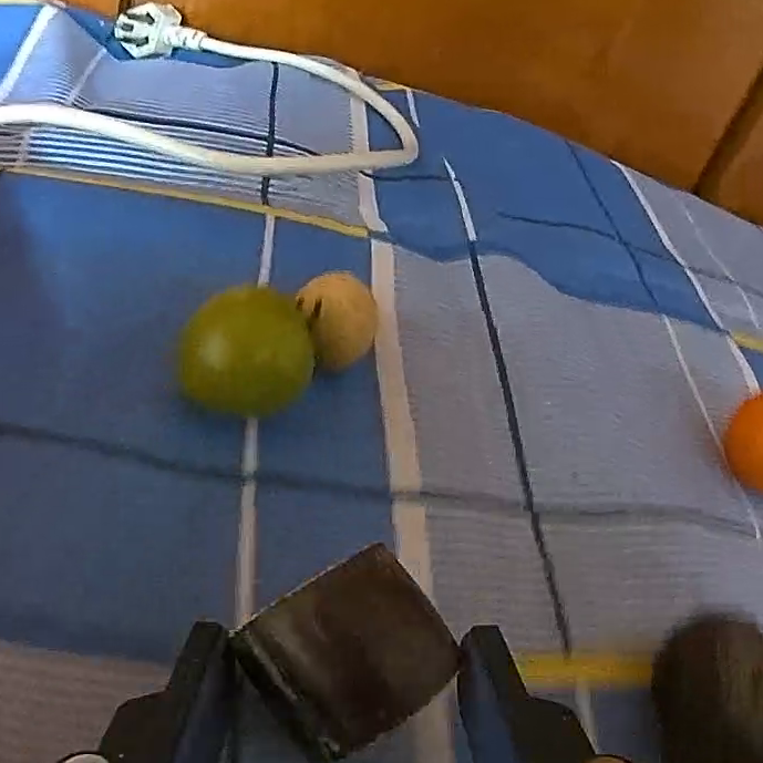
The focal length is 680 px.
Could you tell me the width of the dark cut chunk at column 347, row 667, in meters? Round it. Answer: The real-world width of the dark cut chunk at column 347, row 667 is close to 0.03 m.
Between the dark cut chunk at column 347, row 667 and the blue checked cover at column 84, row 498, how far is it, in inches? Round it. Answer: The blue checked cover at column 84, row 498 and the dark cut chunk at column 347, row 667 sit about 3 in from each other.
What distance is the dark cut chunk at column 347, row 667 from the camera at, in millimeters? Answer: The dark cut chunk at column 347, row 667 has a depth from the camera of 106 mm.
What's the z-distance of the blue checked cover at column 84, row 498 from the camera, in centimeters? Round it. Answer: The blue checked cover at column 84, row 498 has a depth from the camera of 14 cm.
